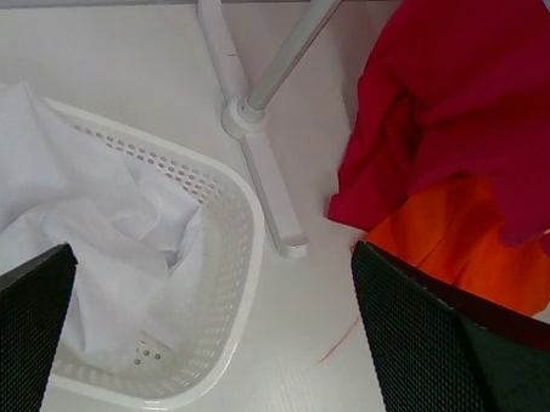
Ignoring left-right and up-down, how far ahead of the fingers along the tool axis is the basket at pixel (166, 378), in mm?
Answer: 68 millimetres more.
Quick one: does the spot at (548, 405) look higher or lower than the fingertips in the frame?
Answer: In the frame, the spot at (548, 405) appears lower than the fingertips.
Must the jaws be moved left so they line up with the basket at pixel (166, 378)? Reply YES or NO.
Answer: YES
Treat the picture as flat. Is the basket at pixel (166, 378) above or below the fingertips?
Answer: In the picture, the basket at pixel (166, 378) is below the fingertips.
